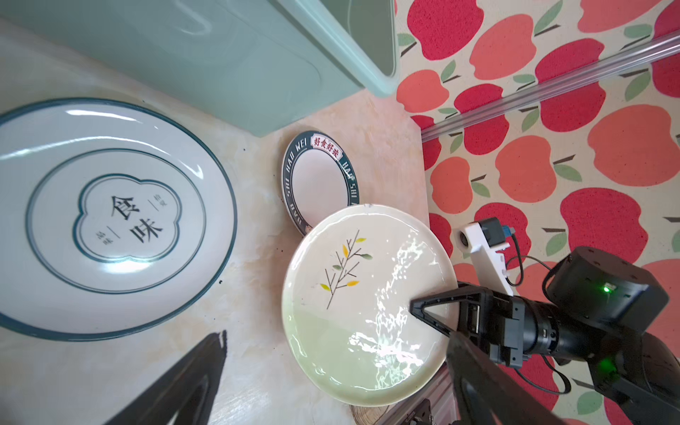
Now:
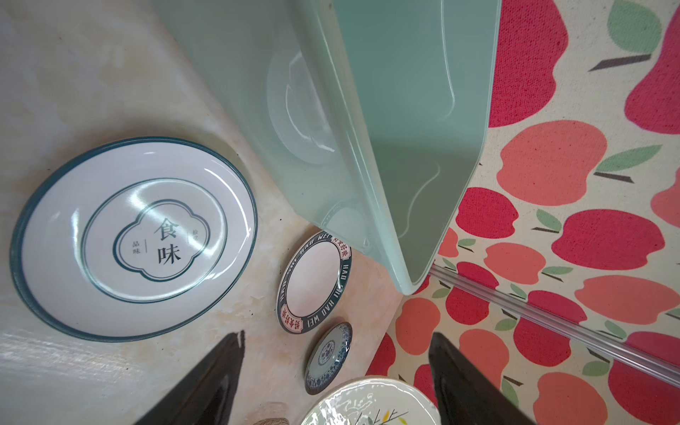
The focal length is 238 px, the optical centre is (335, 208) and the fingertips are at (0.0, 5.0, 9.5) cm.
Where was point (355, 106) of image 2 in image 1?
out of view
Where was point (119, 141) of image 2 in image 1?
out of view
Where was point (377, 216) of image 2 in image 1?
out of view
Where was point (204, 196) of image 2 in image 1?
[139, 158]
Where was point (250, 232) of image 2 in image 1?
[215, 170]
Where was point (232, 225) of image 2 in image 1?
[192, 174]
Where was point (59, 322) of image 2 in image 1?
[77, 335]
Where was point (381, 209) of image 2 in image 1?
out of view
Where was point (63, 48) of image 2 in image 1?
out of view
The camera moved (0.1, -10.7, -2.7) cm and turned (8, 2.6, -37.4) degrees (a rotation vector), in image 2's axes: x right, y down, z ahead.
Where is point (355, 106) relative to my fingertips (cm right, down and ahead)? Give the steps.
In image 1: out of view, so can't triangulate
Estimated depth ~ 11.5 cm
Right of the camera ~ 1.0 cm
Down from the camera ~ -4.6 cm
Offset = (right, down, depth) - fingertips = (1.0, -4.6, 11.5) - (0.0, 5.0, 9.5) = (1.0, -9.6, 2.0) cm
Would the fingertips close on that exact spot? no
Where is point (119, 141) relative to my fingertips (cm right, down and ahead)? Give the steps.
In image 1: out of view, so can't triangulate
Estimated depth ~ 18.2 cm
Right of the camera ~ -16.5 cm
Down from the camera ~ -4.8 cm
Offset = (right, down, depth) - fingertips = (-16.5, -4.8, 18.2) - (0.0, 5.0, 9.5) = (-16.5, -9.8, 8.7) cm
Would the fingertips close on that exact spot? no
